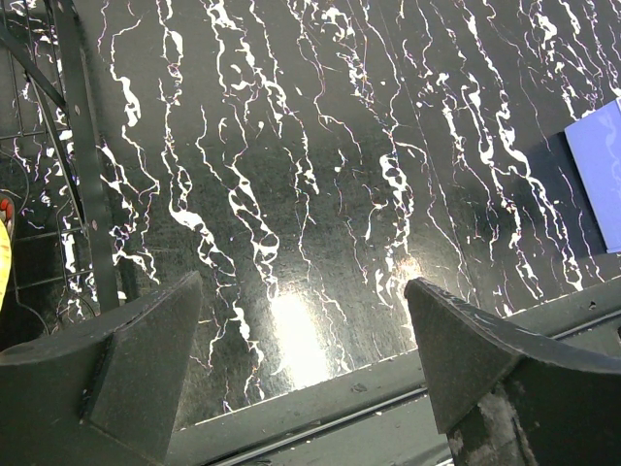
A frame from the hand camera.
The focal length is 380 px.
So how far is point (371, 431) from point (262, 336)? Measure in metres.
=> About 0.132 metres, straight-line.
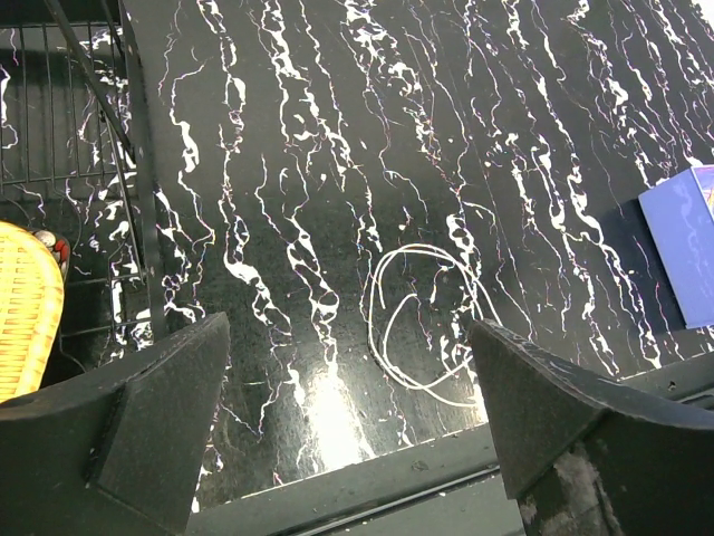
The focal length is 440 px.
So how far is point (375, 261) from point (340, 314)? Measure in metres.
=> About 0.061 metres, straight-line.
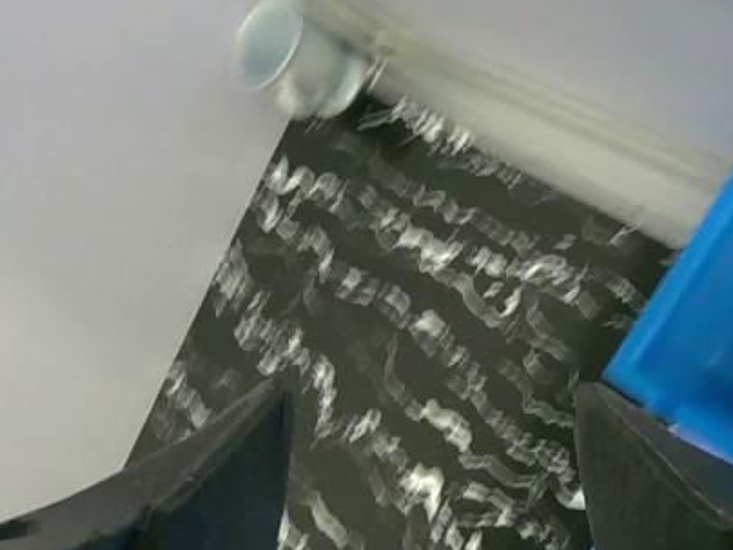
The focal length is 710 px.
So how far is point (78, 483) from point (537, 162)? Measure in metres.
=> About 0.612 metres, straight-line.
